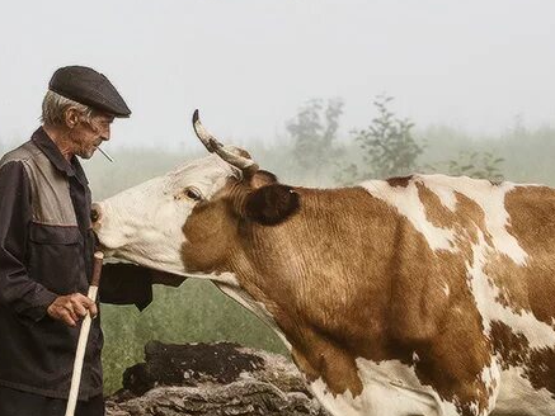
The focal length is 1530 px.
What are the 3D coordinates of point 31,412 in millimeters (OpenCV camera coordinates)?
(-1028, 855, 6356)

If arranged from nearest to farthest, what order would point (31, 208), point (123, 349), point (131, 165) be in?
point (31, 208) < point (123, 349) < point (131, 165)

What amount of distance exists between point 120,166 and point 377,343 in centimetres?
2285

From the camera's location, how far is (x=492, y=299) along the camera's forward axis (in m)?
7.30

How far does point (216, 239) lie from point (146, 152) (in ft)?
83.5

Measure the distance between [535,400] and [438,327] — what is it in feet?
2.62

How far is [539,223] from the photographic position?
7651 mm

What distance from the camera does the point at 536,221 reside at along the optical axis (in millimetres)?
7652

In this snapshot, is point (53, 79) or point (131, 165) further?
point (131, 165)

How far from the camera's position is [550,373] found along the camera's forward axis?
7502 millimetres

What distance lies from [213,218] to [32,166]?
1036 mm

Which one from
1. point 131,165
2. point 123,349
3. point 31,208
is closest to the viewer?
point 31,208

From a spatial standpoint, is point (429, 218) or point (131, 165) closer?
point (429, 218)

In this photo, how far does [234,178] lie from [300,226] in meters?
0.38

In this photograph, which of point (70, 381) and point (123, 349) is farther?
point (123, 349)

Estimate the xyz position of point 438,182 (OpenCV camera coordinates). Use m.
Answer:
(0.79, -0.13, 7.51)

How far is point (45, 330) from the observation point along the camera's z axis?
637cm

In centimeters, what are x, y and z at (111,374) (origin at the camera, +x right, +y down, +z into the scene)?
(-132, 133, 1211)

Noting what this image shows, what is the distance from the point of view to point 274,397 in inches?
366

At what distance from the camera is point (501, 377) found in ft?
24.2

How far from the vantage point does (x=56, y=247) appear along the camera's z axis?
6.40 m

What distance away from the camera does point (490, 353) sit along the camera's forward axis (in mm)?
7268

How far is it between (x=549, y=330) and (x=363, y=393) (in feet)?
3.26
